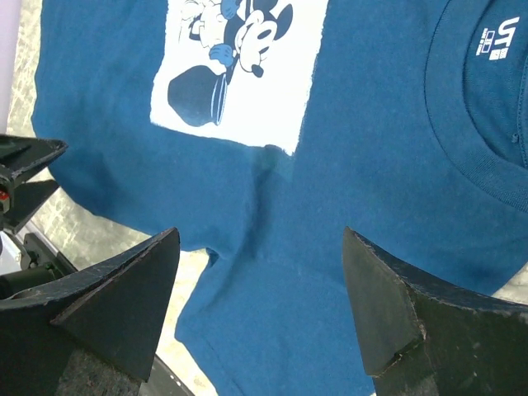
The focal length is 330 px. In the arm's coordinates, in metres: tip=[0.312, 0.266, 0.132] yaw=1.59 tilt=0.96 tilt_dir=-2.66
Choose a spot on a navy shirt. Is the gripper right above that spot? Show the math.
Navy shirt: at (261, 127)
Going straight down, the gripper lands at: (345, 214)
Error right in the picture ≈ -0.076 m
Error up in the picture ≈ 0.071 m
Picture right, in the arm's axes = (cos(yaw), sin(yaw)) = (cos(1.59), sin(1.59)) = (-0.019, 1.000)
Picture up, in the arm's axes = (-sin(yaw), cos(yaw)) = (-1.000, -0.019)
Move = error right × picture right + error up × picture up = -0.076 × (-0.019, 1.000) + 0.071 × (-1.000, -0.019) = (-0.070, -0.077) m
New position = tip + move = (0.312, 0.266) + (-0.070, -0.077) = (0.242, 0.189) m
Distance to move = √((-0.070)² + (-0.077)²) = 0.104 m
Lined up (within 0.02 m)? 0.104 ≥ 0.02, so no
